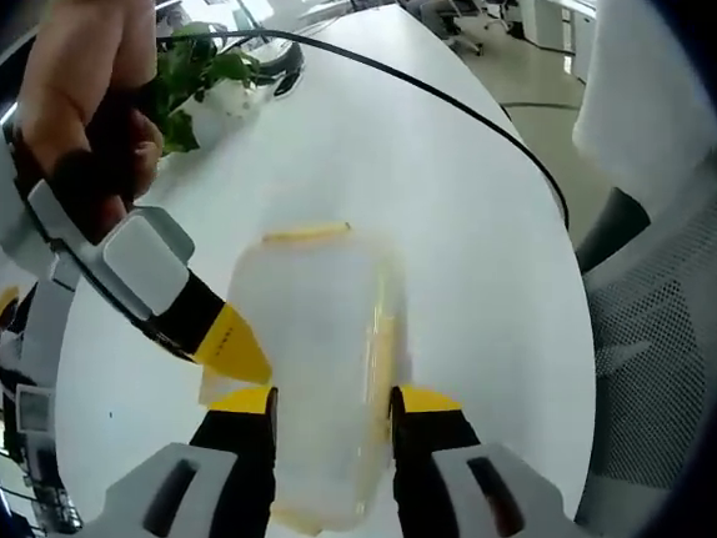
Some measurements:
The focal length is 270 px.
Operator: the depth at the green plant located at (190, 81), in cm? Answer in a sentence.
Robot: The green plant located at (190, 81) is at a depth of 33.0 centimeters.
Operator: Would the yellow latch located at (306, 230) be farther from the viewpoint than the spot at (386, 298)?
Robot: Yes.
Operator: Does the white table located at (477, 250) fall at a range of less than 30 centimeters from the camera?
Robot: Yes.
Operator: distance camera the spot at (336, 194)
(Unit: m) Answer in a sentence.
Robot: The range from the camera to the spot at (336, 194) is 0.282 meters.
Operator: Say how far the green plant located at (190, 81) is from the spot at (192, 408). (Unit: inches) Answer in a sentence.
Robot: Measured in 3D, the distance from the green plant located at (190, 81) to the spot at (192, 408) is 21.2 inches.
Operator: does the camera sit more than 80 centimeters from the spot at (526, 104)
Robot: Yes.
